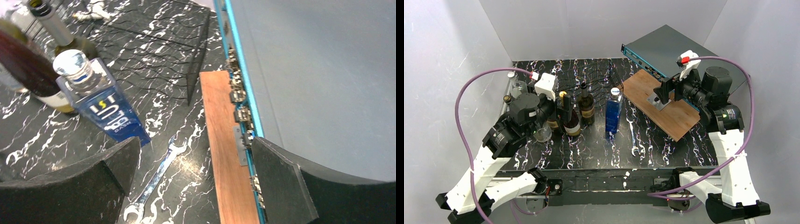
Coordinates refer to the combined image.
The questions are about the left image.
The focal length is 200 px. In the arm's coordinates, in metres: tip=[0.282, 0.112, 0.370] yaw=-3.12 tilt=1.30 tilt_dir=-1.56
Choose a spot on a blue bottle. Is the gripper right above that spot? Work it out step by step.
Blue bottle: pixel (100, 105)
Going straight down, the gripper lands at: (189, 185)
Offset right in the picture ≈ -0.122 m
Offset up in the picture ≈ 0.078 m
Picture right, in the arm's axes = (cos(yaw), sin(yaw)) = (cos(-3.12), sin(-3.12)) = (-1.000, -0.022)
Picture up, in the arm's axes = (-sin(yaw), cos(yaw)) = (0.022, -1.000)
Move = offset right × picture right + offset up × picture up = -0.122 × (-1.000, -0.022) + 0.078 × (0.022, -1.000) = (0.124, -0.075) m
Goal = tip + move = (0.282, 0.112) + (0.124, -0.075) = (0.406, 0.037) m
Length of the move = √(0.124² + (-0.075)²) = 0.145 m
Lined up (within 0.02 m)? 0.145 ≥ 0.02, so no
